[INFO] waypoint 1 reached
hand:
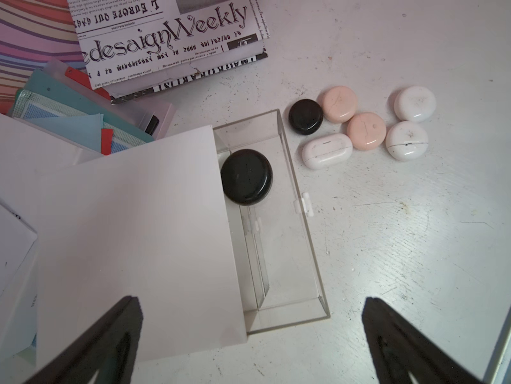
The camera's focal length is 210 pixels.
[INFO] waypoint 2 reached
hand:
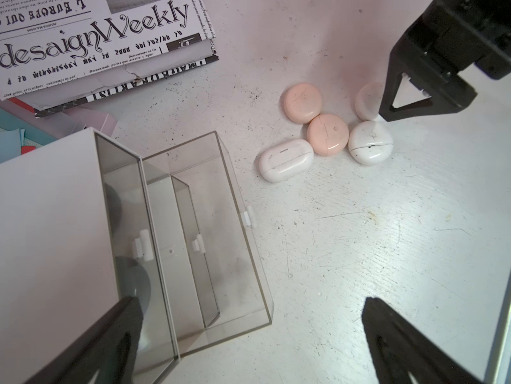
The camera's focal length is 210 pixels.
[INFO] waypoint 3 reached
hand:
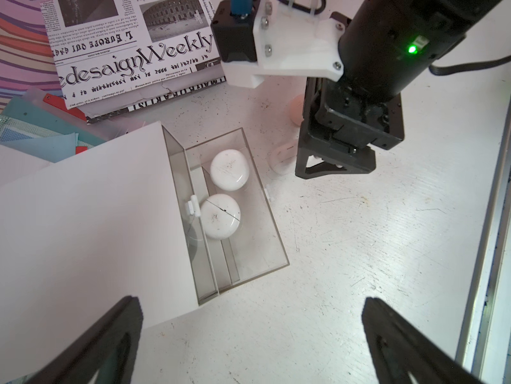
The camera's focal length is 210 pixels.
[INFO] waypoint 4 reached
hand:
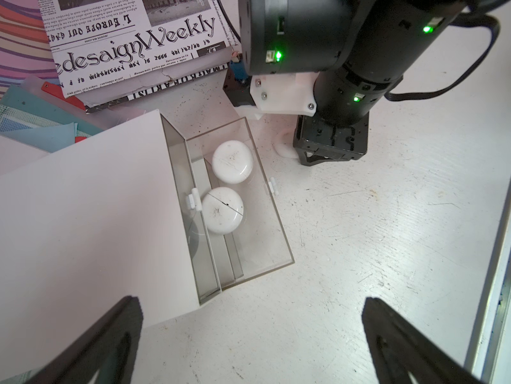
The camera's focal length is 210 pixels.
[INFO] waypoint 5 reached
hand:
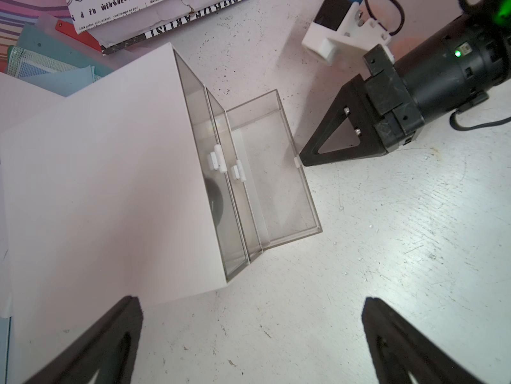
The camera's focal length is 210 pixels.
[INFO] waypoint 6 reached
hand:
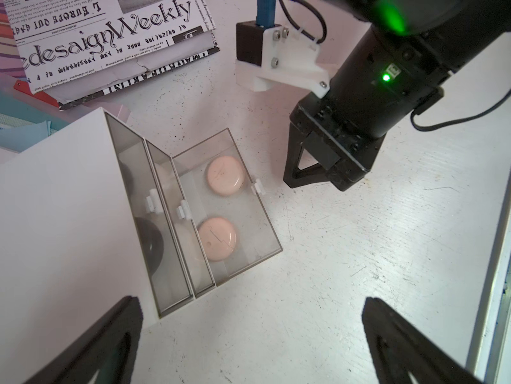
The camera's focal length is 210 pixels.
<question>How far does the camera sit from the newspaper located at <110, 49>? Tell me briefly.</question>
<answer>Close to 293mm.</answer>
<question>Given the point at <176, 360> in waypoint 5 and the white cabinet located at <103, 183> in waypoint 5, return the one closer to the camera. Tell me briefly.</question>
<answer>It's the white cabinet located at <103, 183> in waypoint 5.</answer>
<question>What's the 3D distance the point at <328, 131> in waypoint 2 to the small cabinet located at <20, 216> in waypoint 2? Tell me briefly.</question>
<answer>~273mm</answer>
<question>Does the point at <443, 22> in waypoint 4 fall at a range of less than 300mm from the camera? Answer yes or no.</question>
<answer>yes</answer>
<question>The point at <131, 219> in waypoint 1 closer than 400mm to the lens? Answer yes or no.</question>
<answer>yes</answer>
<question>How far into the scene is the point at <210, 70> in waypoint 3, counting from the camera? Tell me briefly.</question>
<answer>Roughly 351mm from the viewpoint.</answer>
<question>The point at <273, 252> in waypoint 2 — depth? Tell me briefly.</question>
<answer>The point at <273, 252> in waypoint 2 sits about 252mm away.</answer>
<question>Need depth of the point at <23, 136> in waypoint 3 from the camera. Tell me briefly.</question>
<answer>Estimated at 349mm.</answer>
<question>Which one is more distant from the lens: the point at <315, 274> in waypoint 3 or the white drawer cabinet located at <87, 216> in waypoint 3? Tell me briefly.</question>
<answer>The point at <315, 274> in waypoint 3, it's more distant.</answer>
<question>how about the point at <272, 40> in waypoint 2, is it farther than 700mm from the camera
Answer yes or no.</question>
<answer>no</answer>
